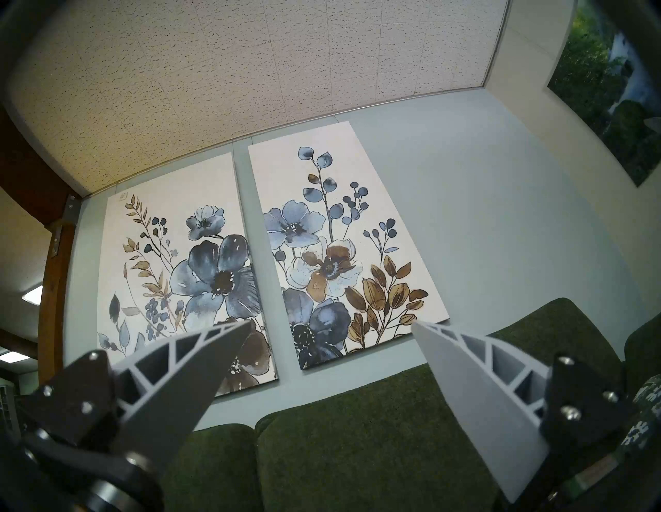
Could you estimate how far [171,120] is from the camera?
50.47 inches

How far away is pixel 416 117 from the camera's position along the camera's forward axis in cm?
151.5

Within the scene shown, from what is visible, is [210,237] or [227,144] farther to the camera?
[227,144]

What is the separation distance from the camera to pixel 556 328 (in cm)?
59.2

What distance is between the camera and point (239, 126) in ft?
4.831

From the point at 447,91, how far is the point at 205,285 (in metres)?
2.012

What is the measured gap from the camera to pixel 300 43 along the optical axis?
3.838 feet

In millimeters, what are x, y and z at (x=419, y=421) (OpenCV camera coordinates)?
(198, 362, 505)

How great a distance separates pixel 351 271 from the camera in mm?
1055

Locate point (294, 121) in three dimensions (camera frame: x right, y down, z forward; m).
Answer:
(-0.218, -0.857, 1.559)

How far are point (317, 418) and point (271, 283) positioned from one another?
0.624 meters

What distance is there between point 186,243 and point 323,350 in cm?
81.4

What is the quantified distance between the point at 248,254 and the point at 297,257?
0.224m

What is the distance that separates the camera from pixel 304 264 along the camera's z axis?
1.078 meters

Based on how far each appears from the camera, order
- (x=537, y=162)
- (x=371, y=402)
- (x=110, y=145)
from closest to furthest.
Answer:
1. (x=371, y=402)
2. (x=110, y=145)
3. (x=537, y=162)

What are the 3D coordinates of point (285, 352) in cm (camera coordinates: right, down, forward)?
(-16.6, 37.9, 95.2)

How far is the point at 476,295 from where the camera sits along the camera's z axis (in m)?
1.014

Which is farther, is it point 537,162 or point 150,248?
point 537,162

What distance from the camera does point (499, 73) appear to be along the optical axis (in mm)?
1504

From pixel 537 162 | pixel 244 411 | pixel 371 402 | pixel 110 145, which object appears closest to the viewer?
pixel 371 402

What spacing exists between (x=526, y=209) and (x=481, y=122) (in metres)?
0.697

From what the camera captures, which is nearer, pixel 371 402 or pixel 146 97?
pixel 371 402

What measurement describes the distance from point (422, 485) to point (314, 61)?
1.771 meters
